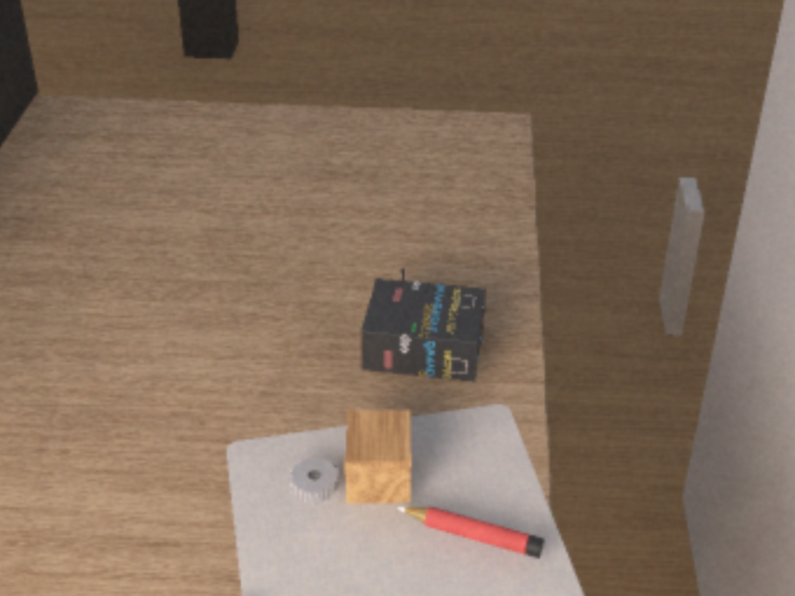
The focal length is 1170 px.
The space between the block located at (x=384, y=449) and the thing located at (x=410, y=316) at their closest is 11.3 centimeters.
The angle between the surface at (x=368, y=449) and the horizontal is 2 deg.
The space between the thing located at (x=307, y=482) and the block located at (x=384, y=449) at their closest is 0.8 centimeters.
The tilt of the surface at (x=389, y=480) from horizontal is 90 deg.
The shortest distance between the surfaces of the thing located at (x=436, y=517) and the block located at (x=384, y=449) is 1.3 centimeters.
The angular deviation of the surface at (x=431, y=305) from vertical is 90 deg.
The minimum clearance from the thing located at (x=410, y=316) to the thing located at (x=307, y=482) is 14.7 centimeters.
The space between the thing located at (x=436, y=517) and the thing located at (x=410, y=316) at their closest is 19.2 centimeters.
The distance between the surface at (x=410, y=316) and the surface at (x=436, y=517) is 25.1 centimeters.
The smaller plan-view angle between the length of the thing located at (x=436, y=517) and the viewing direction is 69 deg.
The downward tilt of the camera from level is 38 deg.
